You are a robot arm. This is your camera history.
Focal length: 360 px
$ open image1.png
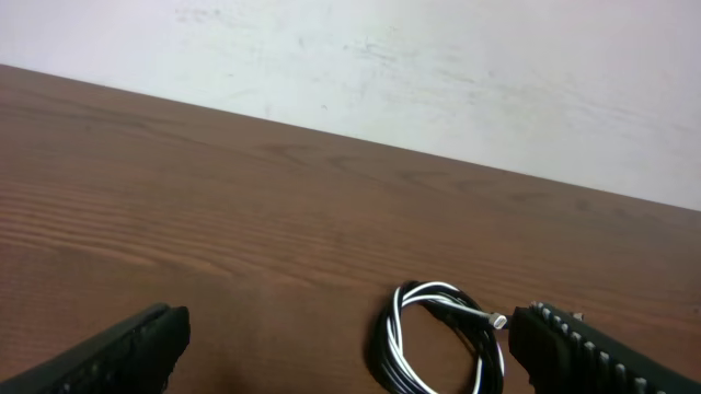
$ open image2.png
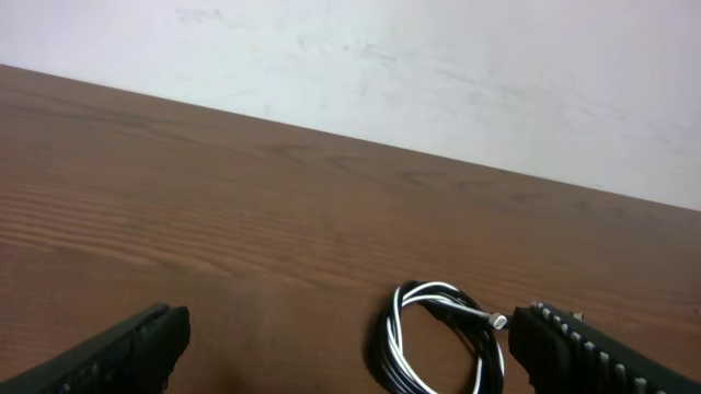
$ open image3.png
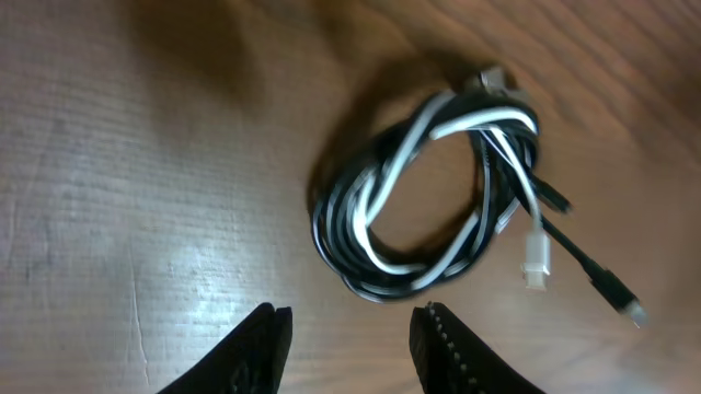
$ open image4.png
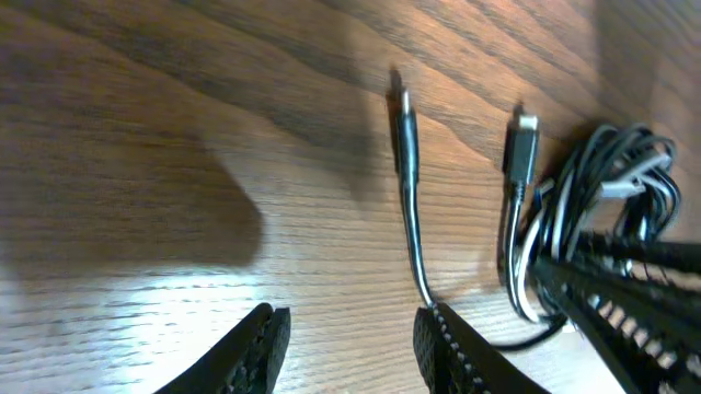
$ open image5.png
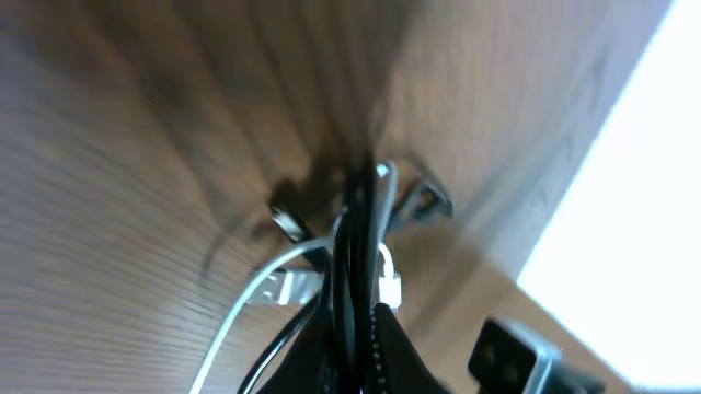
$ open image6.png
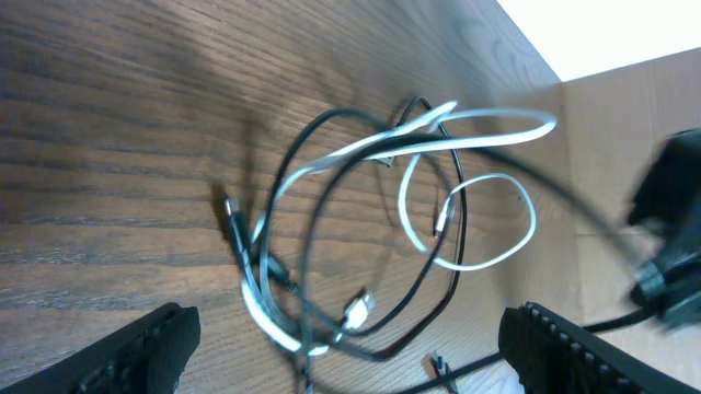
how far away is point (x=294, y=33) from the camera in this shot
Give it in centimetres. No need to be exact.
22
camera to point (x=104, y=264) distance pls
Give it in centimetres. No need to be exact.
13
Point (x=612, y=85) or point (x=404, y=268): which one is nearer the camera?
point (x=404, y=268)
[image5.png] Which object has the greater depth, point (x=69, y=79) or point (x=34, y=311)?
point (x=34, y=311)
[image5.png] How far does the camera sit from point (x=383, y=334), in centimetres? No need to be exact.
7
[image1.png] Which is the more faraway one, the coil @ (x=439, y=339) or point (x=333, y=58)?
point (x=333, y=58)
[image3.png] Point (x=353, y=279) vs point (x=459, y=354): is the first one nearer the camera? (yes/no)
no
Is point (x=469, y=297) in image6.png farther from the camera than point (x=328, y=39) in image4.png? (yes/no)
yes
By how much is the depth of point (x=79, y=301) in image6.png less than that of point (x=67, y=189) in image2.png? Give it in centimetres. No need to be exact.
21
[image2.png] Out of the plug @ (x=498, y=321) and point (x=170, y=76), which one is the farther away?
point (x=170, y=76)
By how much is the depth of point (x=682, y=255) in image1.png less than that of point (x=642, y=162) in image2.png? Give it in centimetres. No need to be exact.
12
